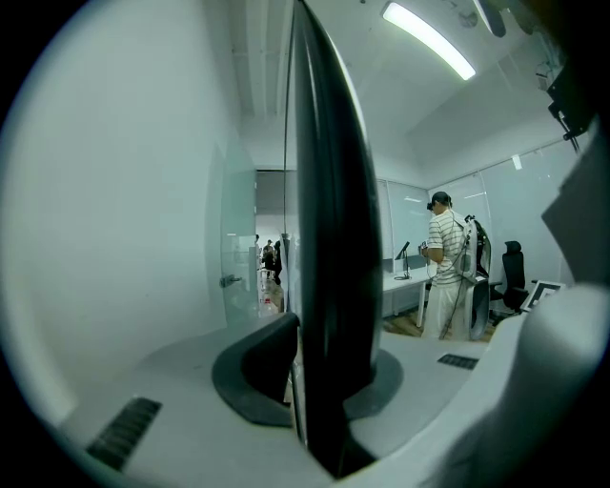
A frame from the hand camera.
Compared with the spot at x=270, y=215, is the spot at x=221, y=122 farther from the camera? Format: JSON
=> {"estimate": false}
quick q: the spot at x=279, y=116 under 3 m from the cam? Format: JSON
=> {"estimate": true}
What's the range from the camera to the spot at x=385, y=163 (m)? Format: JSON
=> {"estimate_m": 2.09}
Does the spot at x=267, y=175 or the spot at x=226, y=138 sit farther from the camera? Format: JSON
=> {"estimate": "spot at x=267, y=175"}
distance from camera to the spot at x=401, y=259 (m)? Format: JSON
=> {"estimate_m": 2.11}
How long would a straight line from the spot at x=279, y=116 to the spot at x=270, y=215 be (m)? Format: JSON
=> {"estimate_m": 1.57}
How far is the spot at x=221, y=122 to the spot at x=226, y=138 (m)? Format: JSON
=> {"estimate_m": 0.19}
